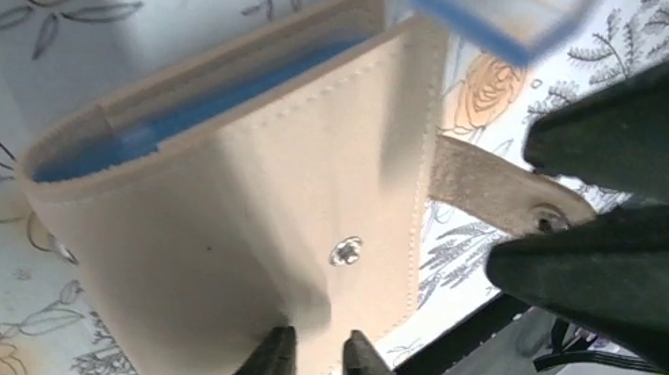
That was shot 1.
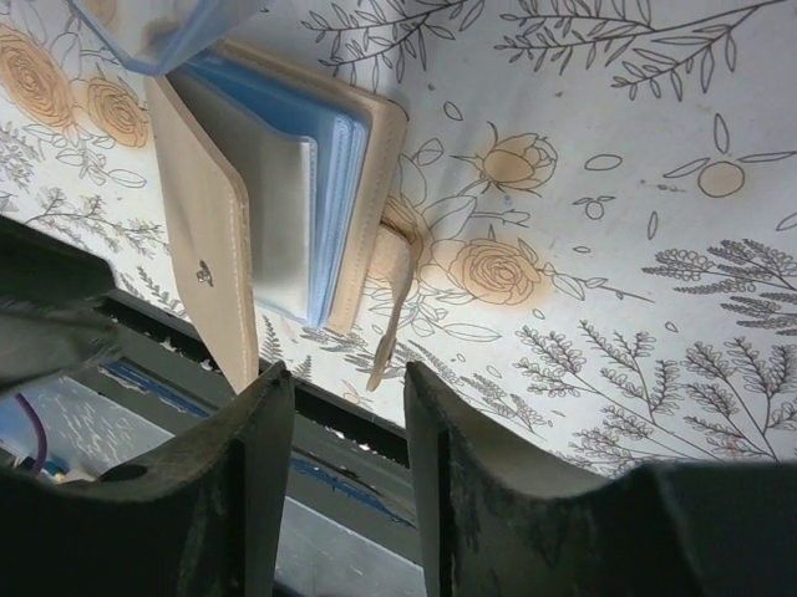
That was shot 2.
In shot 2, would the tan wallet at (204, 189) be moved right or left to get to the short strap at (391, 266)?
right
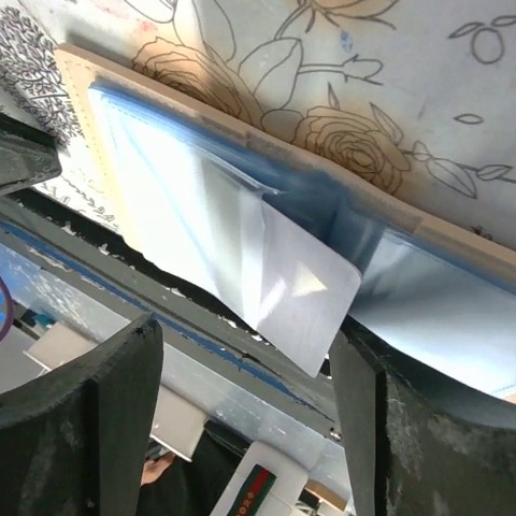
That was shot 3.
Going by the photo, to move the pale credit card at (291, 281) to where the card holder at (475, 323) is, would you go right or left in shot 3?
right
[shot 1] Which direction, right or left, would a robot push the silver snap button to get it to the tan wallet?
left
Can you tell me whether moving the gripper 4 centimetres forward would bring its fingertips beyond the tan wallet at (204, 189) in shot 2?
yes
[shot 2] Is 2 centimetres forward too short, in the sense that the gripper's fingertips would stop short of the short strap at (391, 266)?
yes
